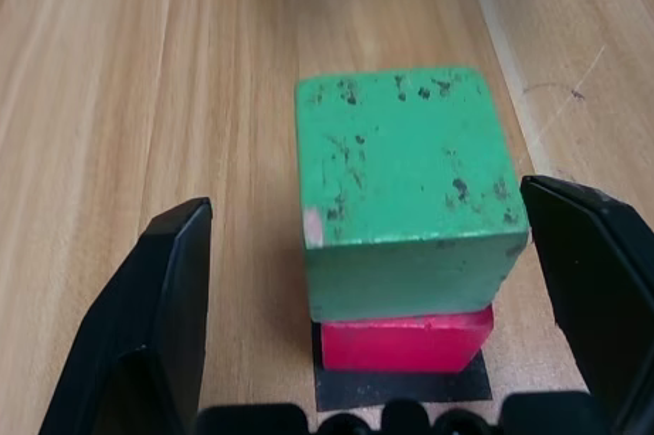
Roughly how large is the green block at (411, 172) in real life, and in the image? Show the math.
Actual span ≈ 5.3 cm
Endpoints: (404, 71), (421, 313)
Apparent span = √((421 - 404)² + (313 - 71)²) = 243 px
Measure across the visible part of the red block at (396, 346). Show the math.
Actual span ≈ 4.1 cm
Endpoints: (323, 354), (485, 338)
Apparent span = √((485 - 323)² + (354 - 338)²) = 163 px
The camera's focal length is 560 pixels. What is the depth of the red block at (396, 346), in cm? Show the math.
Distance = focal length × actual span / apparent span = 560 × 4.1 / 163 = 14.1 cm
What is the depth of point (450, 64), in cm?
22.5
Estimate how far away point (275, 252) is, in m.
0.18
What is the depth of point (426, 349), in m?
0.14
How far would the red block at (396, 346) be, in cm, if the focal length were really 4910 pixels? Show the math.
Distance = focal length × actual span / apparent span = 4910 × 4.1 / 163 = 123.5 cm
